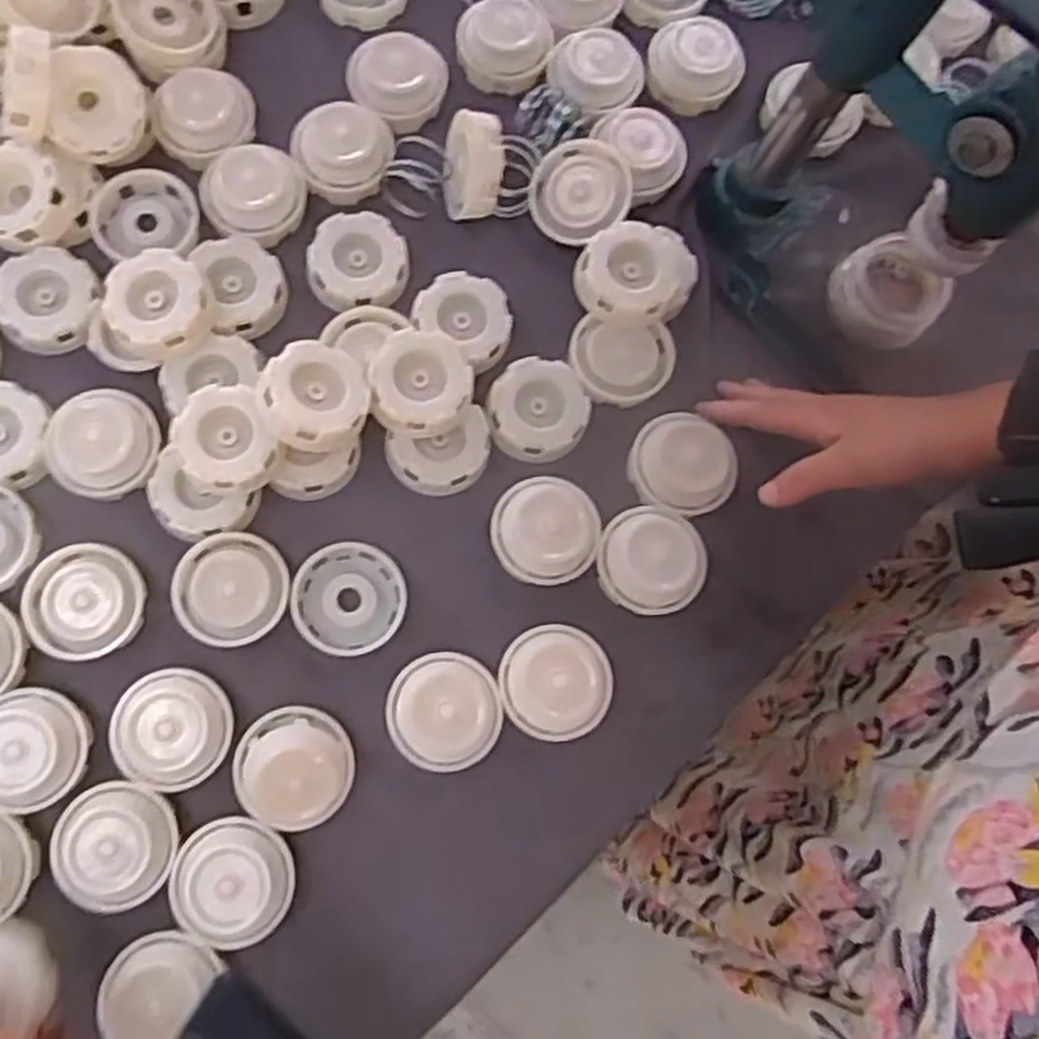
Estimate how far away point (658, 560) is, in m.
0.51
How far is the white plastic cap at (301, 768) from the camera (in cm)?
48.7
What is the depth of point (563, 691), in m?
0.49
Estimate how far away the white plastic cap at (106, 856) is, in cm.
47.7
